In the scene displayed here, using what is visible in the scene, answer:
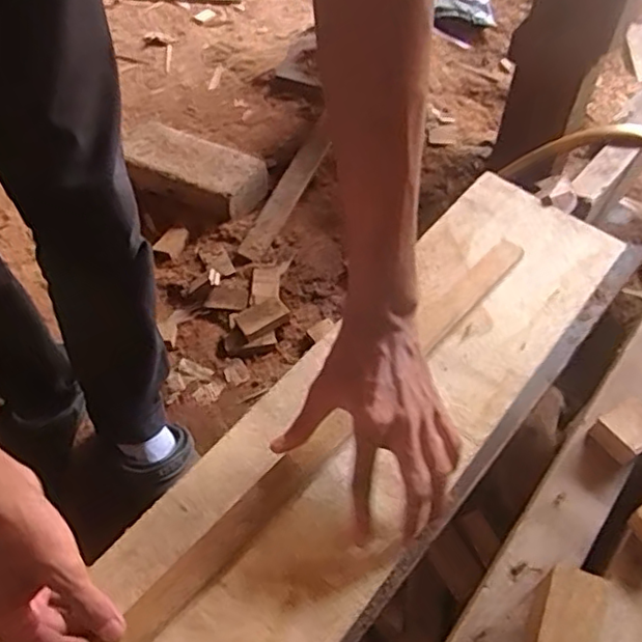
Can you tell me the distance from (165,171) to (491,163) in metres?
0.712

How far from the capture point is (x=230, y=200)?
1.271 meters

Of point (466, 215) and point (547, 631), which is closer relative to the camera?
point (547, 631)

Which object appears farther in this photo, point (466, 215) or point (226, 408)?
point (226, 408)

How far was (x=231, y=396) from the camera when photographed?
105.3 centimetres

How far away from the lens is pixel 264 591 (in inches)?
17.52

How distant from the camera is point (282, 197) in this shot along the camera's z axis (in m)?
1.323

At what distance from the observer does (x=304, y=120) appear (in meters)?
1.514

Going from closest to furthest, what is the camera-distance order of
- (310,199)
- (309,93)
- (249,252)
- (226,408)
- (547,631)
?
(547,631), (226,408), (249,252), (310,199), (309,93)

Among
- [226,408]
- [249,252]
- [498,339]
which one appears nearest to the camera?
[498,339]

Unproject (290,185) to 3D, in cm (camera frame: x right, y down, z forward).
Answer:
(-6.3, -28.0, 134.8)

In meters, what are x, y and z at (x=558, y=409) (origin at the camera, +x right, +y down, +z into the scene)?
(0.389, 0.145, 1.041)

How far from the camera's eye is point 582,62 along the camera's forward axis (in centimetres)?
119.8

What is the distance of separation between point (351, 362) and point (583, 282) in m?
0.301

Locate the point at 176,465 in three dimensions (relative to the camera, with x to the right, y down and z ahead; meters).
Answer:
(-0.202, 0.202, 0.885)

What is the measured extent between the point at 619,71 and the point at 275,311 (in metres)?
1.370

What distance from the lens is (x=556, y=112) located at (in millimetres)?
1275

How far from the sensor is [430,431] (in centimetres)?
45.6

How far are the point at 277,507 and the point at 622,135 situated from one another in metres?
0.644

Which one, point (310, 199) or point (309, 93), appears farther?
point (309, 93)

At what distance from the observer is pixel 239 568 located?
1.498 feet

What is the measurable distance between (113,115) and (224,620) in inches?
17.50

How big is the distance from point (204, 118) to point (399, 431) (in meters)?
1.291
